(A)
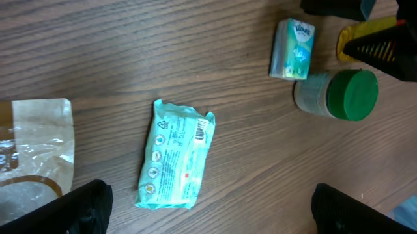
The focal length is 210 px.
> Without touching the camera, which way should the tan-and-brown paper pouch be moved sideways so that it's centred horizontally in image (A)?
right
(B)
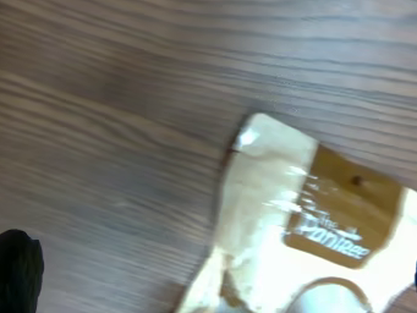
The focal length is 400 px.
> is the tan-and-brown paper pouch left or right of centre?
right
